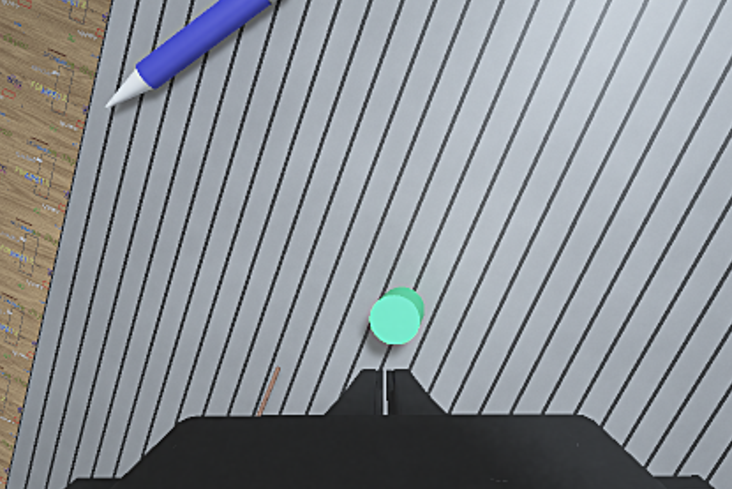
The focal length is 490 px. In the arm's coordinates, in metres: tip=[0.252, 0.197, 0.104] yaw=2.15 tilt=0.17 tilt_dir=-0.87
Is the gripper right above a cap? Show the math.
Cap: at (397, 315)
Where the gripper would land: (417, 316)
Gap right in the picture ≈ -0.012 m
Gap up in the picture ≈ 0.000 m
Picture right, in the arm's axes = (cos(yaw), sin(yaw)) = (cos(2.15), sin(2.15)) = (-0.547, 0.837)
Picture up, in the arm's axes = (-sin(yaw), cos(yaw)) = (-0.837, -0.547)
Move = gap right × picture right + gap up × picture up = -0.012 × (-0.547, 0.837) + 0.000 × (-0.837, -0.547) = (0.007, -0.010) m
Target = tip + move = (0.252, 0.197) + (0.007, -0.010) = (0.259, 0.187) m
Length of the move = √(0.007² + (-0.010)²) = 0.012 m
Lined up (within 0.02 m)? 0.012 < 0.02, so yes
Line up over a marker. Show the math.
Marker: at (205, 32)
Where the gripper would land: (417, 316)
Gap right in the picture ≈ -0.122 m
Gap up in the picture ≈ 0.155 m
Picture right, in the arm's axes = (cos(yaw), sin(yaw)) = (cos(2.15), sin(2.15)) = (-0.547, 0.837)
Picture up, in the arm's axes = (-sin(yaw), cos(yaw)) = (-0.837, -0.547)
Move = gap right × picture right + gap up × picture up = -0.122 × (-0.547, 0.837) + 0.155 × (-0.837, -0.547) = (-0.063, -0.187) m
Target = tip + move = (0.252, 0.197) + (-0.063, -0.187) = (0.189, 0.010) m
Length of the move = √((-0.063)² + (-0.187)²) = 0.197 m
Lined up already (within 0.02 m)? 0.197 ≥ 0.02, so no
